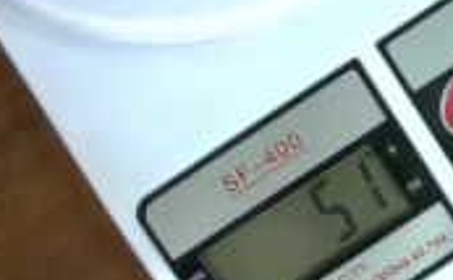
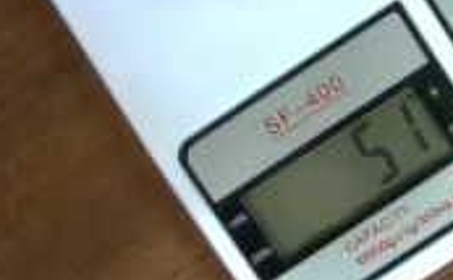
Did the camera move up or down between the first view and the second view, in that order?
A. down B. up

A. down

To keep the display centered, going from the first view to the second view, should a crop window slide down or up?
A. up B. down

A. up

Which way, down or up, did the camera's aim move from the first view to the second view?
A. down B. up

A. down

